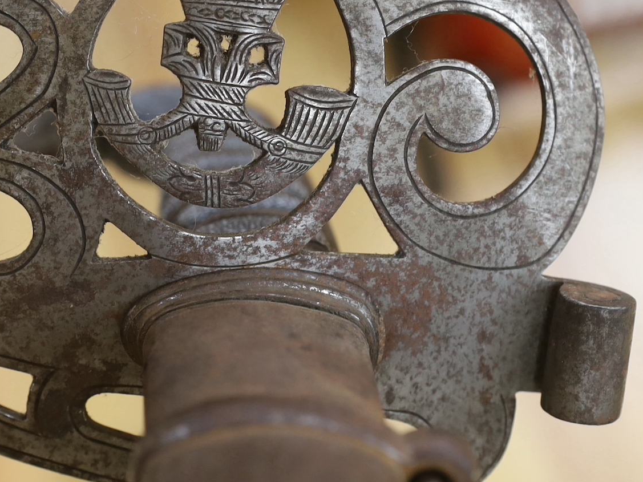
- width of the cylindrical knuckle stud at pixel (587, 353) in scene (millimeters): 12
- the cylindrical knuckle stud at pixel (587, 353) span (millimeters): 21
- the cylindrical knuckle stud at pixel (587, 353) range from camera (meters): 0.211
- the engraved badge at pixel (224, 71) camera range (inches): 7.9
